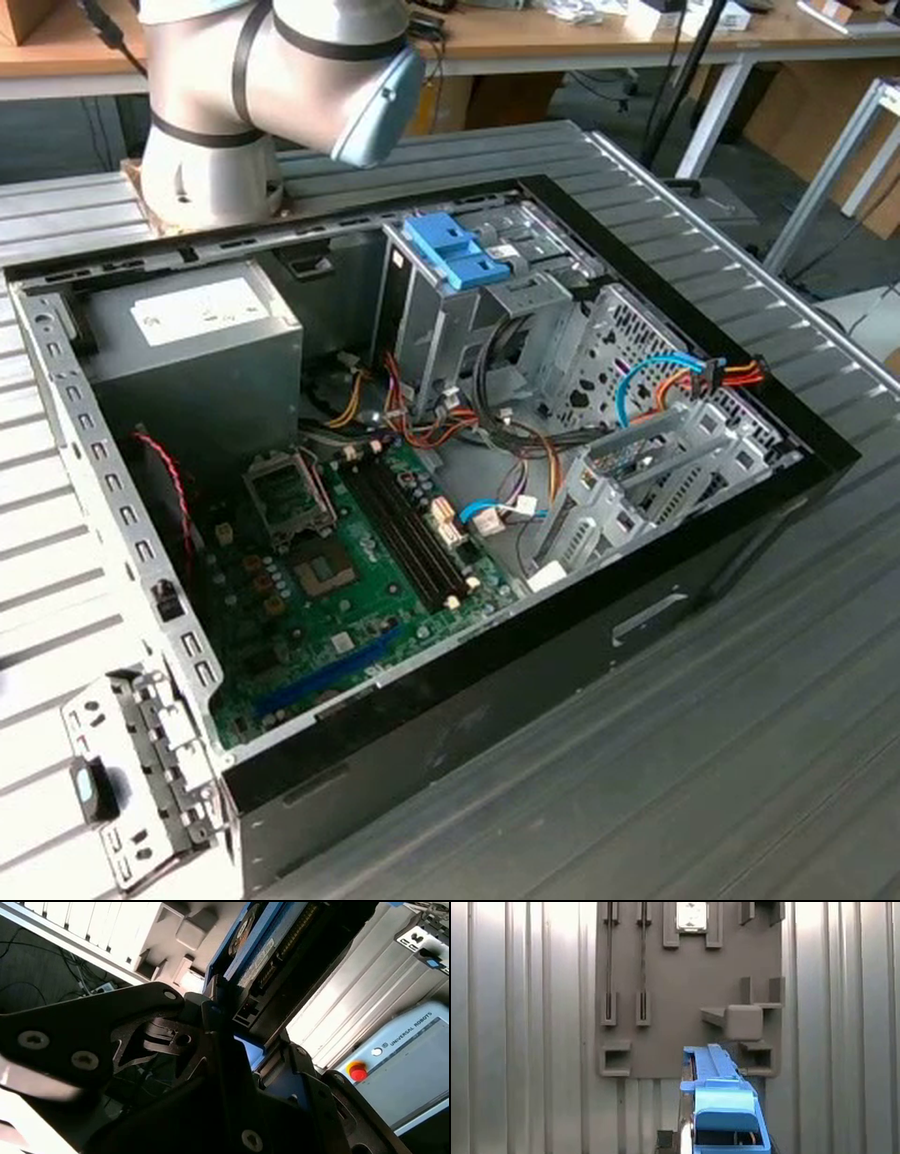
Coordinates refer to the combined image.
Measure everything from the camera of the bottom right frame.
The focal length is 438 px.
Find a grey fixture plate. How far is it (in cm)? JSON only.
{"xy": [660, 977], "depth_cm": 47.5}
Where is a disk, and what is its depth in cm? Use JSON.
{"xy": [724, 1153], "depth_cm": 11.3}
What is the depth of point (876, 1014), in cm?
50.2
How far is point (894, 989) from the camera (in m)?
0.505
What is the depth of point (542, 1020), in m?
0.471
